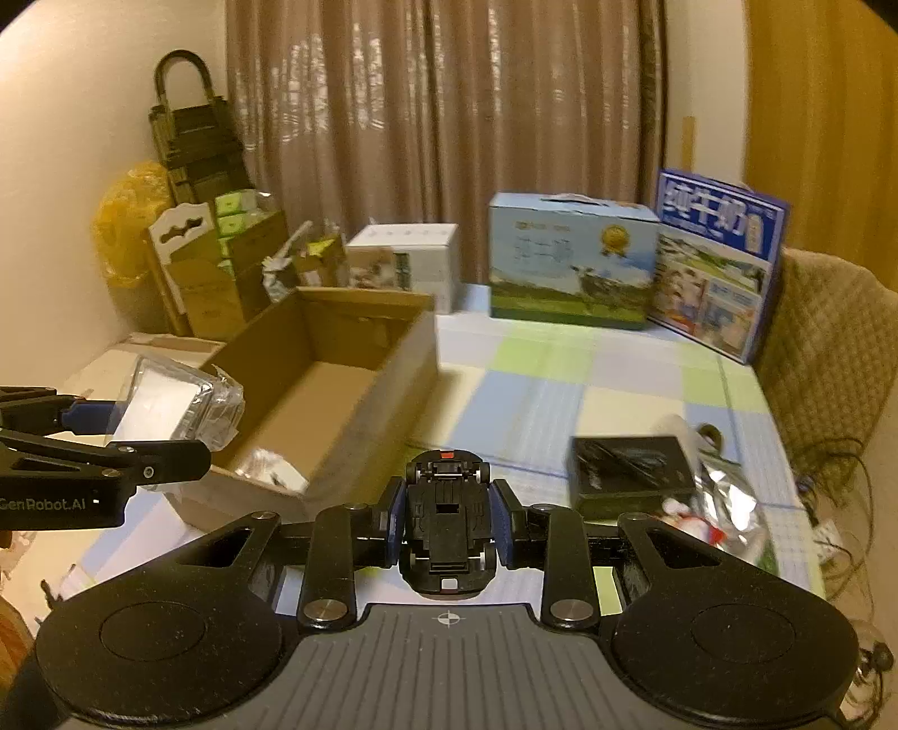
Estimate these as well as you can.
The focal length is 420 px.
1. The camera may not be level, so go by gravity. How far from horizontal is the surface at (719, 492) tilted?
35 deg
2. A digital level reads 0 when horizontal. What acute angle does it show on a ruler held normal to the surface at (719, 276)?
1 deg
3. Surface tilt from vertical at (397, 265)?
1 deg
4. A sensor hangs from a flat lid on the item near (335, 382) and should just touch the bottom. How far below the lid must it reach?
12.8 centimeters
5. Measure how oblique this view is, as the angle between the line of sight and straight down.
57 deg
